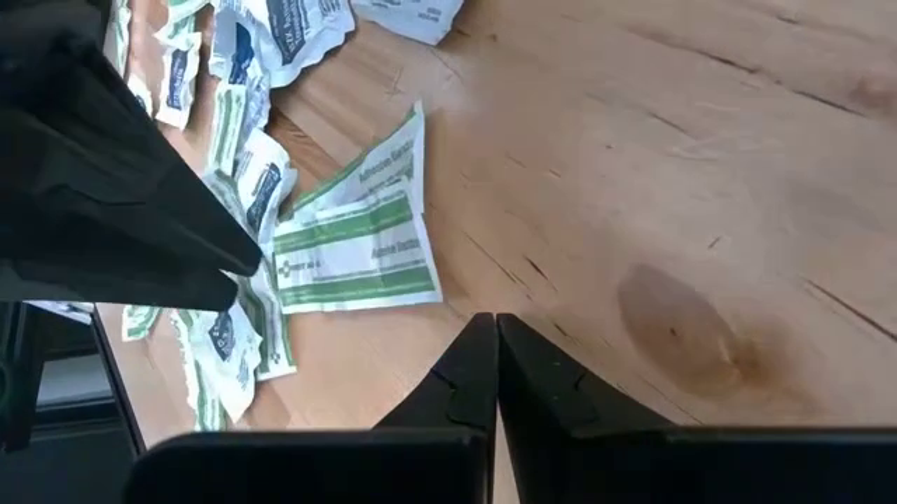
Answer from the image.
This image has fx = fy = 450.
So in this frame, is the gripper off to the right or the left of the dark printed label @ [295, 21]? right
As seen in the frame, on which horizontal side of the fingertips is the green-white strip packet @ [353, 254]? left
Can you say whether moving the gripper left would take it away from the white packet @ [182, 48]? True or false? false
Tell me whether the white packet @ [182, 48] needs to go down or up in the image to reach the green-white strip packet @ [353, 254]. down
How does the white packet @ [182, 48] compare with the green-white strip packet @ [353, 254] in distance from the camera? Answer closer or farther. farther
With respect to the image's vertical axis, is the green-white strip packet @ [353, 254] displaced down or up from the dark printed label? down
